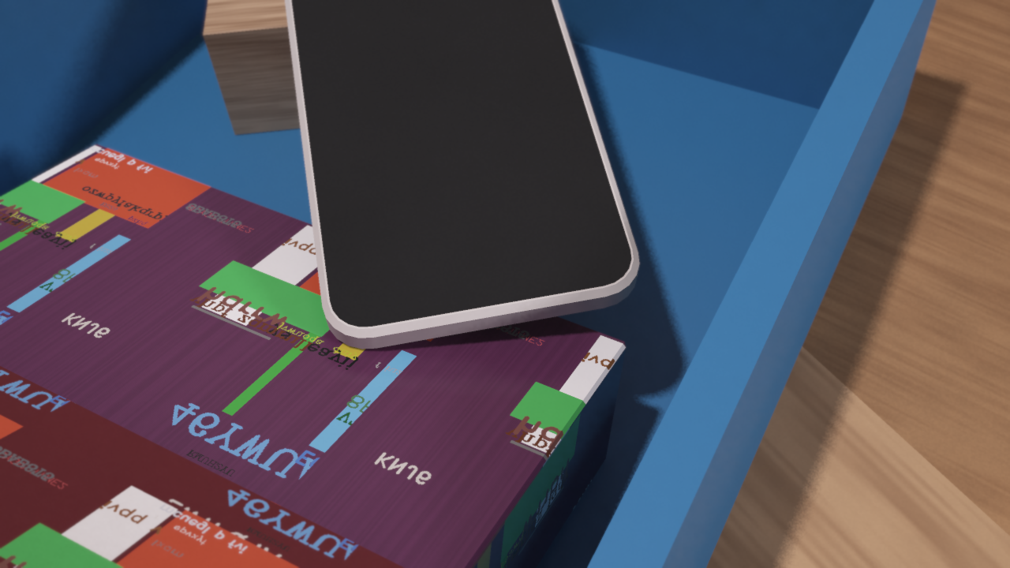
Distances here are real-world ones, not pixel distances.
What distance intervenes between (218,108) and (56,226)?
112 millimetres

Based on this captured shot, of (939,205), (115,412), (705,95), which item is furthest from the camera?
(705,95)

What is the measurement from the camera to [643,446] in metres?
0.282

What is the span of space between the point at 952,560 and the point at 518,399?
11.5 cm

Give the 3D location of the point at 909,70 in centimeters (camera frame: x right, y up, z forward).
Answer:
(12.1, 6.4, 32.3)

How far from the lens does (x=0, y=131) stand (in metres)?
0.340

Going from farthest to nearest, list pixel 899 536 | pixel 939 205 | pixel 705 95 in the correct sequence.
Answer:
pixel 705 95, pixel 939 205, pixel 899 536

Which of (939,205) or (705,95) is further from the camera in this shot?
(705,95)

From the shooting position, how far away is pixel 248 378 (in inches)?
9.33

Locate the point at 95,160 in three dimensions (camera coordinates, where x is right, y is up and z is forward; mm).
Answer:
(-116, 35, 305)

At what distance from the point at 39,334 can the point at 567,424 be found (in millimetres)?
121

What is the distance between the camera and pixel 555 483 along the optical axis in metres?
0.239

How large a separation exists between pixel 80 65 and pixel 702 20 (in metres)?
0.209

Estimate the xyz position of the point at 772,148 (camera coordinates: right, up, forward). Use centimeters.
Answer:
(8.7, 4.4, 35.2)

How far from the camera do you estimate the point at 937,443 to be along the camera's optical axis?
281 mm

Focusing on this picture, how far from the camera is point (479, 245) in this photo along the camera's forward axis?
0.253 meters

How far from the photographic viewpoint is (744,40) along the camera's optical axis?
0.358 metres

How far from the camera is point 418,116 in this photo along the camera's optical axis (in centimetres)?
27.5

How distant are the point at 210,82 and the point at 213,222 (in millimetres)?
122

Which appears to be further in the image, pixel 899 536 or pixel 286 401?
pixel 899 536

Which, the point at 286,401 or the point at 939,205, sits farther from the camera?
the point at 939,205

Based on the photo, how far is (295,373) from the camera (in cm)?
23.9

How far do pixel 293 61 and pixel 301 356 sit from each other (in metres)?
0.089
